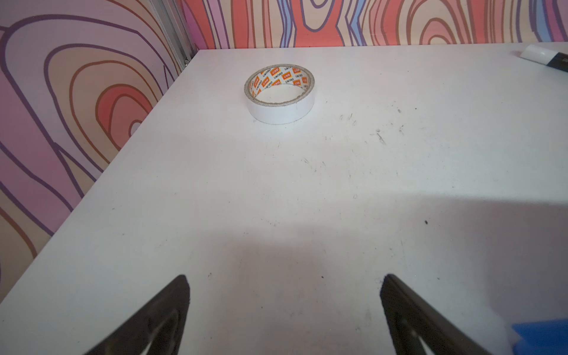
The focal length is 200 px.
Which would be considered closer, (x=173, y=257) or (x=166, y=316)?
(x=166, y=316)

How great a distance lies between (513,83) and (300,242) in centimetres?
33.1

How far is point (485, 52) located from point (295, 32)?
302 millimetres

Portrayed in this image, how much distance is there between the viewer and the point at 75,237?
0.603 feet

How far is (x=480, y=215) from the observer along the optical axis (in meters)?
0.162

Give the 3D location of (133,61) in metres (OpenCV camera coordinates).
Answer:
(-0.250, -0.173, 0.325)

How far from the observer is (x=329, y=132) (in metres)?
0.230

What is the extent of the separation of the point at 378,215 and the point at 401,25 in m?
0.347

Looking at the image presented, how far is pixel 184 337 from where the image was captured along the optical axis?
0.134 m

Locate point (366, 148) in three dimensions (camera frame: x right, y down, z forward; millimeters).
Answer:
(86, -25, 212)

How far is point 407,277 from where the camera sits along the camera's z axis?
0.142m

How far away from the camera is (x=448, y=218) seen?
0.163m

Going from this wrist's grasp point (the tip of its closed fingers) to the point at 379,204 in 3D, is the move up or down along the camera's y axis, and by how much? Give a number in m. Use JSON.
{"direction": "up", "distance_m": 0.026}

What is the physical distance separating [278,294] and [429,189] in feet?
0.509

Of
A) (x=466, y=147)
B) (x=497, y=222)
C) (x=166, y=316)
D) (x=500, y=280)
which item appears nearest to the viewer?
(x=166, y=316)

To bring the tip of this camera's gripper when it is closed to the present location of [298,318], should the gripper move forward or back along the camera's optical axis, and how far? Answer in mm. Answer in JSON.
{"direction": "forward", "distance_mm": 40}

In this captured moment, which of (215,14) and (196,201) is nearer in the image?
(196,201)

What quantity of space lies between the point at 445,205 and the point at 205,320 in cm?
20.7

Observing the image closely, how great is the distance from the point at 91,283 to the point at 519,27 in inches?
25.14

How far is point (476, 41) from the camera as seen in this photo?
34.5 cm

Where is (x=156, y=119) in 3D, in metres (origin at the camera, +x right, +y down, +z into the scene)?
(-0.178, -0.069, 0.273)

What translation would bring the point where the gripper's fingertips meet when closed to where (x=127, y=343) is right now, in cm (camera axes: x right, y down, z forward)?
(-4.7, -0.3, -3.4)

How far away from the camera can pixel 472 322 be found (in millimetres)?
125

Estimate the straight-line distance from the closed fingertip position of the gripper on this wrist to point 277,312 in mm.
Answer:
58

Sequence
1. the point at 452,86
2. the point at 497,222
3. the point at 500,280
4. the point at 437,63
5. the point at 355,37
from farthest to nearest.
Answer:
the point at 355,37, the point at 437,63, the point at 452,86, the point at 497,222, the point at 500,280

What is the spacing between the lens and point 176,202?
195mm
